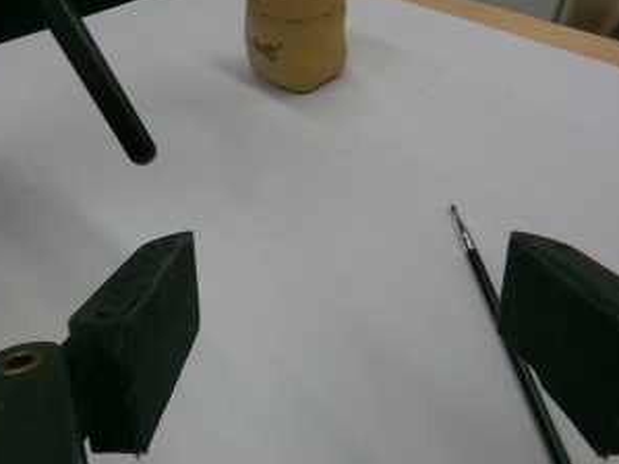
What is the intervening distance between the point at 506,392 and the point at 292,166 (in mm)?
183

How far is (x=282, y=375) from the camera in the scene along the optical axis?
0.201m

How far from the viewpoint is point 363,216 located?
0.869 ft

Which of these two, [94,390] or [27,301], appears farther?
[27,301]

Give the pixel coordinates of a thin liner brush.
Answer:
(491, 295)

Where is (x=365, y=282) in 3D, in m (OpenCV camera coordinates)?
(0.029, 0.026, 0.232)

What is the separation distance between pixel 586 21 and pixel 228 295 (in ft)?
5.431

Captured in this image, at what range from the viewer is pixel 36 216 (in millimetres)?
281

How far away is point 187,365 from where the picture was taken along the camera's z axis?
0.676ft

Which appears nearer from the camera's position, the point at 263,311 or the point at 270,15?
the point at 263,311

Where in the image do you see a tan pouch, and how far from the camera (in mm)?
(297, 36), 329 mm

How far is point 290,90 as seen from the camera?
1.184ft

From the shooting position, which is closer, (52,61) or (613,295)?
(613,295)

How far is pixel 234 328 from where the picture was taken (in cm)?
21.8

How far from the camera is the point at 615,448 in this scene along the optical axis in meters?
0.072

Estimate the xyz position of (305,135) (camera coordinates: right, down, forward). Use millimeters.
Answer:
(-3, -69, 323)

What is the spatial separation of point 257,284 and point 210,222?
0.057m

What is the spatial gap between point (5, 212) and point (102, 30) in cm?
27.6

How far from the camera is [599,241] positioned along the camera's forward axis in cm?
24.2
